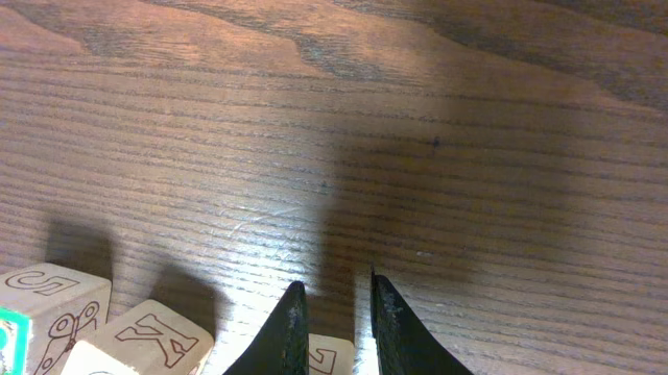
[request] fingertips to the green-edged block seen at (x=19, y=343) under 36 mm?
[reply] no
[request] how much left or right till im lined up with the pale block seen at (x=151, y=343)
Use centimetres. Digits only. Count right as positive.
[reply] -5.5
